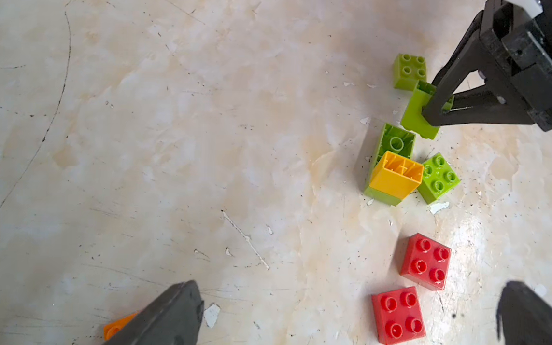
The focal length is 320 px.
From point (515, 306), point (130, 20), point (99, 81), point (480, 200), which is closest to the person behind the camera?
point (515, 306)

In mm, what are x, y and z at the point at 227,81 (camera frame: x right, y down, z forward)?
(-46, -86, 325)

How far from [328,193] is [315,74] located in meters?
0.120

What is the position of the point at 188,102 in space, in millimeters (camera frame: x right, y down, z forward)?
(-78, -64, 318)

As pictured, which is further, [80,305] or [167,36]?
[167,36]

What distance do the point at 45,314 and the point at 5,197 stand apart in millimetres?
88

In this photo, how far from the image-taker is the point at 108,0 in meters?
0.353

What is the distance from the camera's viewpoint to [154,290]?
27.1cm

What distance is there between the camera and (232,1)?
358 mm

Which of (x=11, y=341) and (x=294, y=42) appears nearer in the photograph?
(x=11, y=341)

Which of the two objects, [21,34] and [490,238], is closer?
[490,238]

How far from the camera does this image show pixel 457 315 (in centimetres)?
26.1

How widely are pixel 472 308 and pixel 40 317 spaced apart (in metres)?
0.314

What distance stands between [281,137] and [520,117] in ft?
0.647

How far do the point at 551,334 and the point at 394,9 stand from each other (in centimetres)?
37.9

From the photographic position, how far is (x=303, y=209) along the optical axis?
288mm

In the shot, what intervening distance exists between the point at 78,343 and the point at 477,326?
28.9cm

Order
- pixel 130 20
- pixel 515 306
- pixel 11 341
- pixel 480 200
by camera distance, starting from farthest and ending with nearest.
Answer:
1. pixel 130 20
2. pixel 480 200
3. pixel 11 341
4. pixel 515 306

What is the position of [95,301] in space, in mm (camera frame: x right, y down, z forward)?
(-118, 79, 270)

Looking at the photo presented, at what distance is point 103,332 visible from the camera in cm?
26.4

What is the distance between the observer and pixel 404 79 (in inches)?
12.20

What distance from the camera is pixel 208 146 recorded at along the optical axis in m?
0.305

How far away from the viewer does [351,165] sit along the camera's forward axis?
300 millimetres
